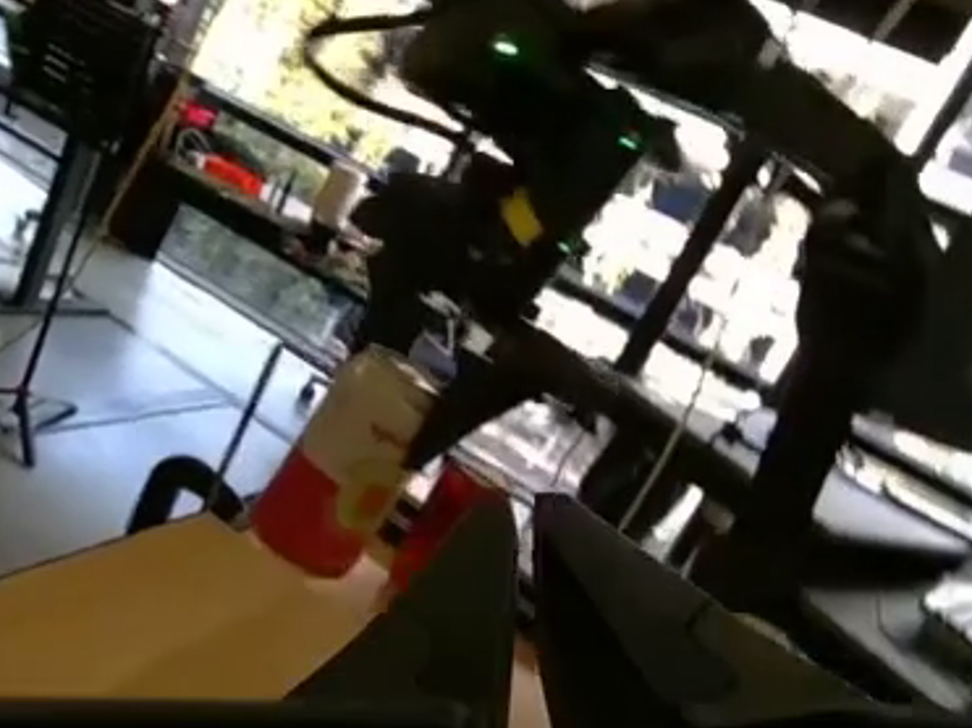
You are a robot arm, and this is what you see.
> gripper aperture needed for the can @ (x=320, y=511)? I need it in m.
0.060 meters
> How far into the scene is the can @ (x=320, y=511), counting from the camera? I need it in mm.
442 millimeters
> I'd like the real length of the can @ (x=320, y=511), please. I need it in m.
0.121 meters
